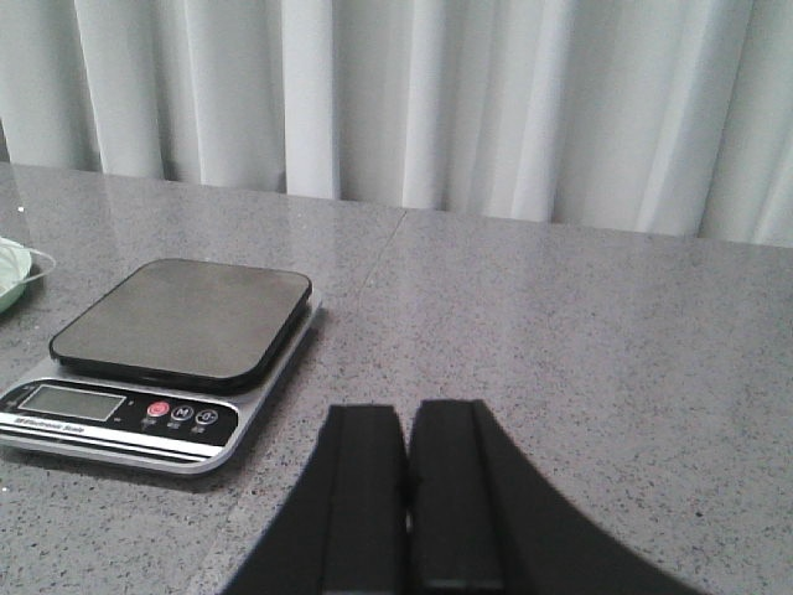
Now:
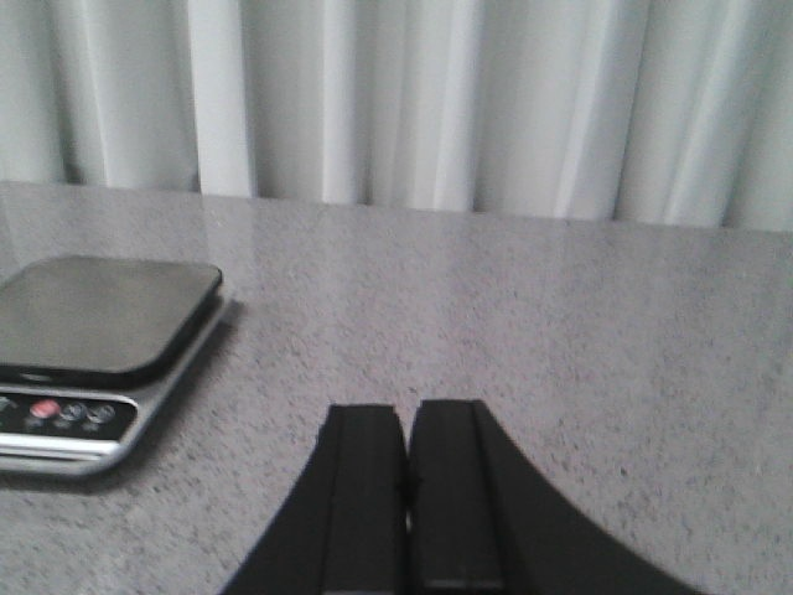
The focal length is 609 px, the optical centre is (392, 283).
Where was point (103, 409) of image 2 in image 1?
[208, 413]
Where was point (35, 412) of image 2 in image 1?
[150, 412]
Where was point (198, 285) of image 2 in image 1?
[291, 295]
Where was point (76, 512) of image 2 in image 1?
[185, 509]
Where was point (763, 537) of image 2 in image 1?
out of view
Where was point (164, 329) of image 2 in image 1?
[260, 338]
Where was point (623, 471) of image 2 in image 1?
[699, 513]
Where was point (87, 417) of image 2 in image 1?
[194, 419]
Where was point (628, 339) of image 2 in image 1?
[710, 371]
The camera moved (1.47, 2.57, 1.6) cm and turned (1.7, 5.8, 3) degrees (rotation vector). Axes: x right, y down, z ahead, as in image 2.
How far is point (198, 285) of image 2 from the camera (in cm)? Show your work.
Same point in image 1: (291, 295)
Lens distortion: small
With the camera's turn undone = (291, 295) rotated by (-1.7, -5.8, -3) degrees = (227, 321)
Shift in y = 321 - 285 = 36 px
Pixels from centre = 321 - 283 = 38 px
Depth = (focal length * move down - pixels from centre * move ahead) / shift = (609 * 2.57 - 38 * 1.6) / 36 = (1565.13 - 60.8) / 36 = 1504.33 / 36 = 41.8 cm
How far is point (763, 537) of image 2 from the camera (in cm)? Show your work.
Same point in image 1: out of view, so can't triangulate
Depth by eye: about 29.3 cm
